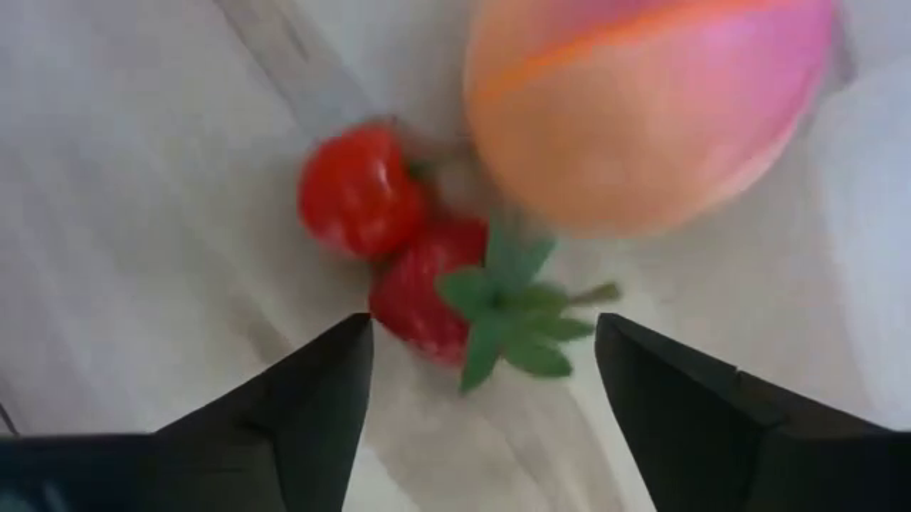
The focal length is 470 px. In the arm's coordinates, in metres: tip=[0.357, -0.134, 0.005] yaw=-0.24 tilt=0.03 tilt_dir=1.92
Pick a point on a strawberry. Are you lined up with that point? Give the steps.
Strawberry: pixel (460, 300)
Going straight down, the gripper lands at: (498, 333)
Offset right in the image ~ -0.009 m
Offset up in the image ~ 0.012 m
Image right, in the arm's axes = (cos(yaw), sin(yaw)) = (cos(-0.24), sin(-0.24)) = (0.971, -0.238)
Image up, in the arm's axes = (-sin(yaw), cos(yaw)) = (0.238, 0.971)
Move = offset right * image right + offset up * image up = -0.009 * (0.971, -0.238) + 0.012 * (0.238, 0.971) = (-0.006, 0.014) m
Target = tip + move = (0.357, -0.134) + (-0.006, 0.014) = (0.351, -0.120) m
Distance to move = sqrt((-0.006)**2 + 0.014**2) = 0.015 m
Lined up (within 0.02 m)? 0.015 < 0.02, so yes
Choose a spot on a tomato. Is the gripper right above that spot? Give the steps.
Tomato: pixel (362, 199)
Going straight down, the gripper lands at: (498, 333)
Offset right in the image ~ -0.028 m
Offset up in the image ~ 0.034 m
Image right, in the arm's axes = (cos(yaw), sin(yaw)) = (cos(-0.24), sin(-0.24)) = (0.971, -0.238)
Image up, in the arm's axes = (-sin(yaw), cos(yaw)) = (0.238, 0.971)
Move = offset right * image right + offset up * image up = -0.028 * (0.971, -0.238) + 0.034 * (0.238, 0.971) = (-0.019, 0.040) m
Target = tip + move = (0.357, -0.134) + (-0.019, 0.040) = (0.338, -0.094) m
Distance to move = sqrt((-0.019)**2 + 0.040**2) = 0.044 m
Lined up (within 0.02 m)? 0.044 >= 0.02, so no
